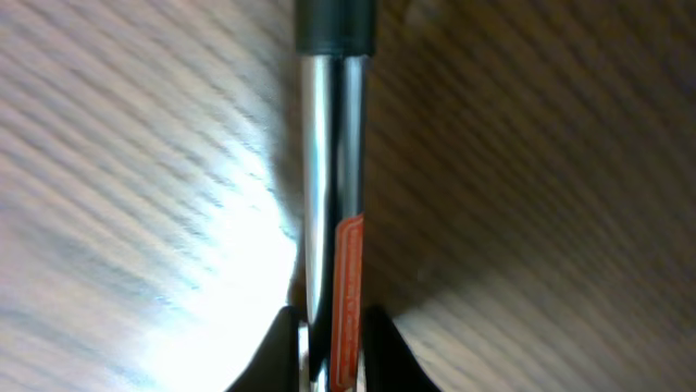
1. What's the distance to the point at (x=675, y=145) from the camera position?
7.2 cm
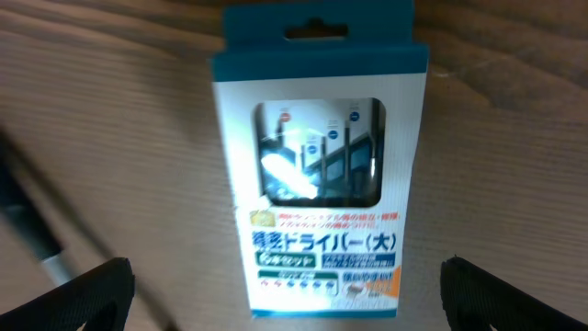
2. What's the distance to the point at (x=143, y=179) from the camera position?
15.1 cm
